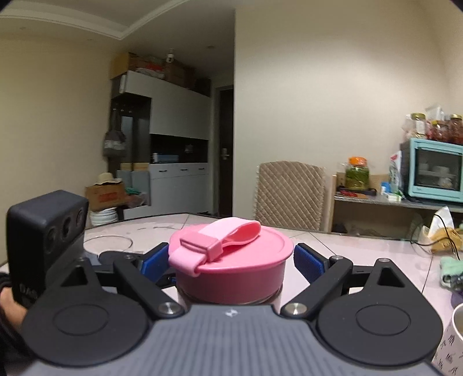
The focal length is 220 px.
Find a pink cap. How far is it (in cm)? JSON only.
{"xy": [232, 269], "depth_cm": 10.8}
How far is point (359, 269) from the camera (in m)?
0.09
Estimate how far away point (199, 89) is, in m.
2.96
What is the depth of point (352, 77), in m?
1.05
